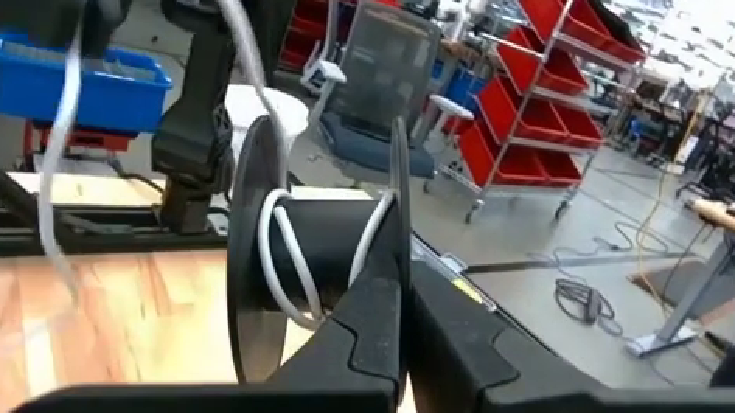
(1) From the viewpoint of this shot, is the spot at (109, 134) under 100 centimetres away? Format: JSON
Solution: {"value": false}
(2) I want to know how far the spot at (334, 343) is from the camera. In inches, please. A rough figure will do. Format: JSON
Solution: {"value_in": 3}
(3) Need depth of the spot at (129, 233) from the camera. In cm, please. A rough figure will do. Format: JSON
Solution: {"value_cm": 55}
